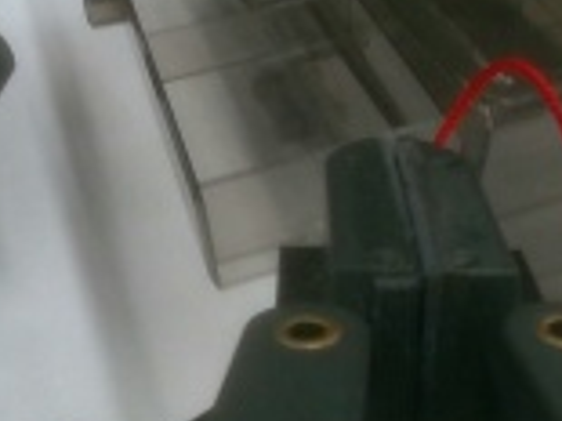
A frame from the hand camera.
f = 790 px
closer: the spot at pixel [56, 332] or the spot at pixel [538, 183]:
The spot at pixel [538, 183]
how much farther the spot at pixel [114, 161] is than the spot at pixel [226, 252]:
0.135 m
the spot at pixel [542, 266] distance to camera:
0.225 m
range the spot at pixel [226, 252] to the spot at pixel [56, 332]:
0.109 m
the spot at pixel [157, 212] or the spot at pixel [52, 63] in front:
The spot at pixel [157, 212]
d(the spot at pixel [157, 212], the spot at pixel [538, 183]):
0.151 m
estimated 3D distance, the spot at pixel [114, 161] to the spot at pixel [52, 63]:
0.072 m
